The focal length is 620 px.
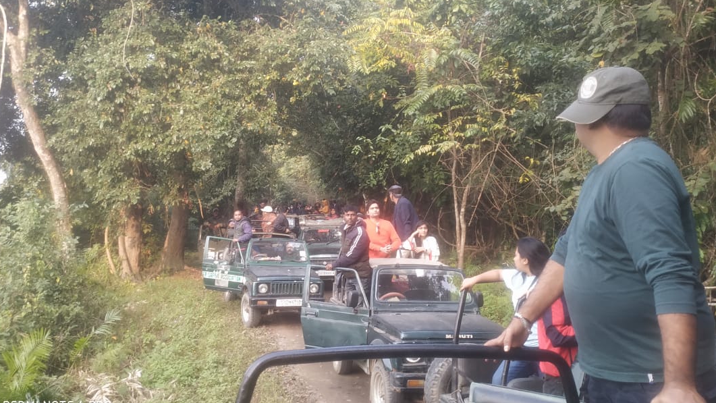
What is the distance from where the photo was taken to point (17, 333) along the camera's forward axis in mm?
8046

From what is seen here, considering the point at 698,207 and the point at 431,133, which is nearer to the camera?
the point at 698,207

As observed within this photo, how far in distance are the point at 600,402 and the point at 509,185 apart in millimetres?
11325

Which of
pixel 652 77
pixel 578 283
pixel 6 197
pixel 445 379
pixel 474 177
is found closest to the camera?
pixel 578 283

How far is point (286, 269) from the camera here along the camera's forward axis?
11.6 m

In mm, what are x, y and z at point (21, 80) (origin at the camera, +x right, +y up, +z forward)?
(-7795, 2801, 14312)

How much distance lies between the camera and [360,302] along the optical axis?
719 centimetres

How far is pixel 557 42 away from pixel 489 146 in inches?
95.1

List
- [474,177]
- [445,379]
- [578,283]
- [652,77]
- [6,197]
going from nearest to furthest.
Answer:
[578,283] < [445,379] < [652,77] < [474,177] < [6,197]

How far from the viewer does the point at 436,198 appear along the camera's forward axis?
680 inches

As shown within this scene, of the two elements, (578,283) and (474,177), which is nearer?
(578,283)

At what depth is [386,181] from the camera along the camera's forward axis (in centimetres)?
1978

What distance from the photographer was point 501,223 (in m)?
15.2

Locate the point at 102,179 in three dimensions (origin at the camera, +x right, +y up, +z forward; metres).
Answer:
(-6.22, 0.52, 15.00)

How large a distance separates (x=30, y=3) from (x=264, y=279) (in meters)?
10.1

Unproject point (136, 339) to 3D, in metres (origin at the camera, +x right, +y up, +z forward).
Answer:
(-3.43, -2.13, 9.54)

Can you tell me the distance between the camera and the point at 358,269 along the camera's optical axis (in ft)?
27.1

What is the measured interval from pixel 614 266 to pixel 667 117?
5.33 metres

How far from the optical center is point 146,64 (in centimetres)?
1353

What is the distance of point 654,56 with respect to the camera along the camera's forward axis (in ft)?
20.6

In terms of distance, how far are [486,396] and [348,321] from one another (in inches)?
169

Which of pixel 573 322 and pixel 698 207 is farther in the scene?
pixel 698 207

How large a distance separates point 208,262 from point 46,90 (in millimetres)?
6340
